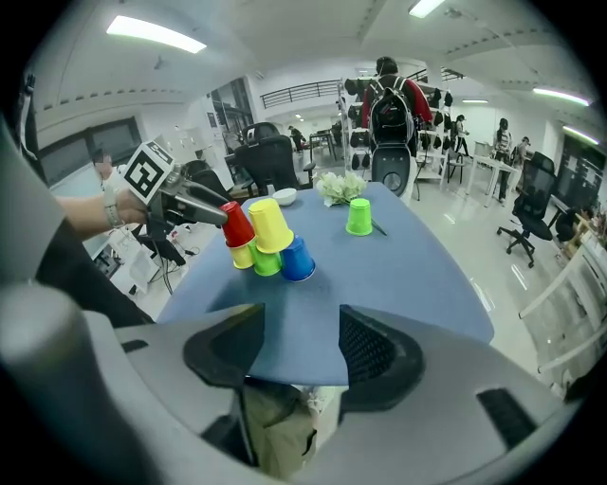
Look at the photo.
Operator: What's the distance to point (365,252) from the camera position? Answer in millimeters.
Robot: around 313 millimeters
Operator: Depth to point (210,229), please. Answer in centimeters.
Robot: around 228.6 centimeters
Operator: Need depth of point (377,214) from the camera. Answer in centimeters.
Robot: around 42.1 centimeters
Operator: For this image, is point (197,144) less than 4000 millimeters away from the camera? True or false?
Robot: true
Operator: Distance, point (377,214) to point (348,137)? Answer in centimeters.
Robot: around 255.2 centimeters
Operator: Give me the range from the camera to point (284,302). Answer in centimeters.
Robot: around 25.2 centimeters
